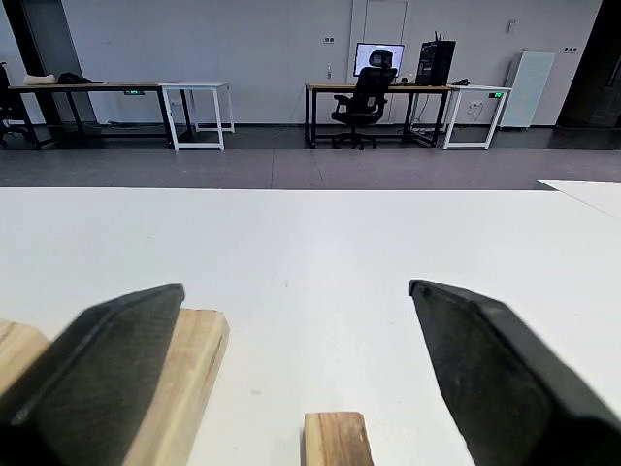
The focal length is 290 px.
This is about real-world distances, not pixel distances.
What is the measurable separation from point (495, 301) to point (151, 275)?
0.270m

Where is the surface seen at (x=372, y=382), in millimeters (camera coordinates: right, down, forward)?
(38, 77, 177)

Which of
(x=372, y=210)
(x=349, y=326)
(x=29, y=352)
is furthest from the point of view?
(x=372, y=210)

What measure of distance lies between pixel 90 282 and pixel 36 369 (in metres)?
0.251

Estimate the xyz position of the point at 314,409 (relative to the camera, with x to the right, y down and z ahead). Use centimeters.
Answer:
(0.4, 8.5, 16.1)

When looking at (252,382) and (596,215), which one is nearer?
(252,382)

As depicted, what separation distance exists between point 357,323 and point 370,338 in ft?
0.049

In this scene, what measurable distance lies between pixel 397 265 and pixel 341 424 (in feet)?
0.597

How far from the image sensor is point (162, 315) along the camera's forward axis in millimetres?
85

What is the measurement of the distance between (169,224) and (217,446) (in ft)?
0.851

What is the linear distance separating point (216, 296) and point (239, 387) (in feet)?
0.296

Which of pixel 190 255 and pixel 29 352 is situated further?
pixel 190 255

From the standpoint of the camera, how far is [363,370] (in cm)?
18.4

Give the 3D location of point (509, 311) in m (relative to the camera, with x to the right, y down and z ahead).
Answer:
(0.045, 0.013, 0.066)

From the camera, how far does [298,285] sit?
25.5 centimetres

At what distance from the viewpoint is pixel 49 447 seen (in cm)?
4.6

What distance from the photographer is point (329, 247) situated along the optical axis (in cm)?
30.5

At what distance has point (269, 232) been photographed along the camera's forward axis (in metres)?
0.332

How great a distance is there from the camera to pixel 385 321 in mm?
222

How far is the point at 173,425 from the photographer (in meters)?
0.123

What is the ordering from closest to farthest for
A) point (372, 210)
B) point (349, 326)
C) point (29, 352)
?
1. point (29, 352)
2. point (349, 326)
3. point (372, 210)

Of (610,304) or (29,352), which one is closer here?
(29,352)

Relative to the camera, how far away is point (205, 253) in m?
0.293
